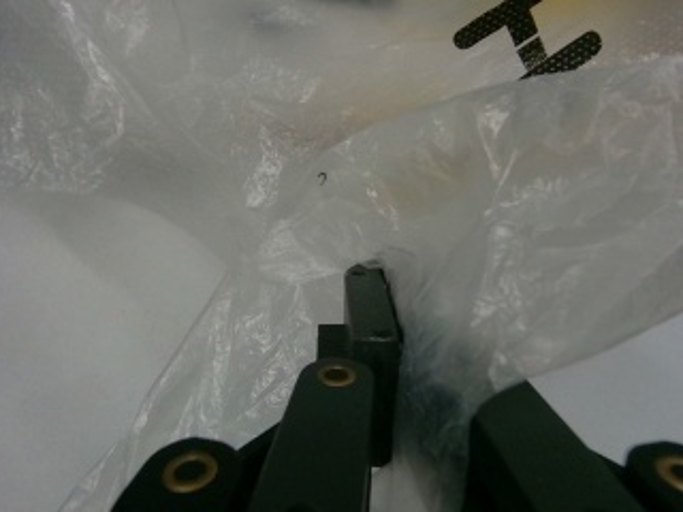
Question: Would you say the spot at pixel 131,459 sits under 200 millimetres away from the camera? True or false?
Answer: True

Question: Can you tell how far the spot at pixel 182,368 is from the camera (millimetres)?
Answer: 168 millimetres

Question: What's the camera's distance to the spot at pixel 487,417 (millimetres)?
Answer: 61 millimetres

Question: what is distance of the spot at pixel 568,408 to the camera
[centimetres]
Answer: 18 centimetres

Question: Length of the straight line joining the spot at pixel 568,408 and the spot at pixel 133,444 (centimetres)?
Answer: 16 centimetres

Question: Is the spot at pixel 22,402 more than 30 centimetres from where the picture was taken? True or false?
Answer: False

